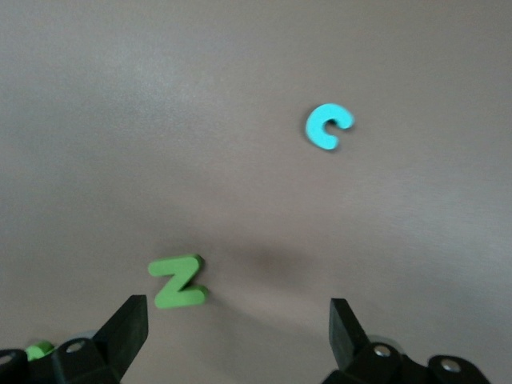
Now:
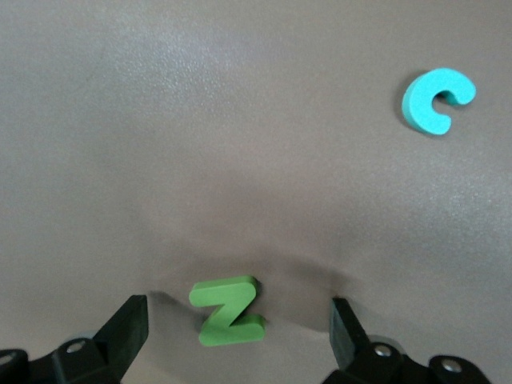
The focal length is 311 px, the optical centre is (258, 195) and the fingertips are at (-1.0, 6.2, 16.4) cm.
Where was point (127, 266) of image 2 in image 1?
[103, 245]
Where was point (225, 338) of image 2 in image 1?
[174, 301]
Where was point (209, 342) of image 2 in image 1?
[162, 305]
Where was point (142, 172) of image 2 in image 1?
[119, 173]
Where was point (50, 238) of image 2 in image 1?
[46, 222]
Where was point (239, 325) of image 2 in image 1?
[186, 291]
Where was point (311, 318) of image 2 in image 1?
[242, 288]
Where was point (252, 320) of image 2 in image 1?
[196, 288]
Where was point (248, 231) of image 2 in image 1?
[195, 220]
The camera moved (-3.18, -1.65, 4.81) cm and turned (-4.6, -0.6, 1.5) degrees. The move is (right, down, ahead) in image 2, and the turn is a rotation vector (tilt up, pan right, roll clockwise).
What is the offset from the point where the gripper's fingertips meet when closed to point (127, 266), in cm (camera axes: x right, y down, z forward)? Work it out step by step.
In image 1: (103, 245)
Lens distortion: small
Without the rotation = (103, 245) rotated by (4.6, 0.6, -1.5) degrees = (110, 223)
Disparity in y = 223 - 266 = -43 px
Pixels from centre = 223 - 195 = 28 px
Depth = (focal length × move down - pixels from centre × move ahead) / disparity = (311 × (-1.65) - 28 × 4.81) / (-43) = (-513.15 - 134.68) / (-43) = -647.83 / (-43) = 15.1 cm
Right of the camera = (x - centre x) × depth / focal length = (127 - 258) × 15.1 / 311 = -6.4 cm
Down from the camera = (y - centre y) × depth / focal length = (266 - 195) × 15.1 / 311 = 3.4 cm
Offset = (right, down, depth) - fingertips = (-6.4, 3.4, 15.1) - (-1.0, 6.2, 16.4) = (-5.4, -2.8, -1.3) cm
Between the fingers? no
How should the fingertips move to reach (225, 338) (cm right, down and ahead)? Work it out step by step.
In image 1: (174, 301)
Lens distortion: small
Without the rotation = (174, 301) rotated by (4.6, 0.6, -1.5) degrees = (182, 276)
Disparity in y = 276 - 338 = -62 px
Pixels from centre = 276 - 195 = 81 px
Depth = (focal length × move down - pixels from centre × move ahead) / disparity = (311 × (-1.65) - 81 × 4.81) / (-62) = (-513.15 - 389.61) / (-62) = -902.76 / (-62) = 14.6 cm
Right of the camera = (x - centre x) × depth / focal length = (225 - 258) × 14.6 / 311 = -1.5 cm
Down from the camera = (y - centre y) × depth / focal length = (338 - 195) × 14.6 / 311 = 6.7 cm
Offset = (right, down, depth) - fingertips = (-1.5, 6.7, 14.6) - (-1.0, 6.2, 16.4) = (-0.5, 0.5, -1.8) cm
Between the fingers? yes
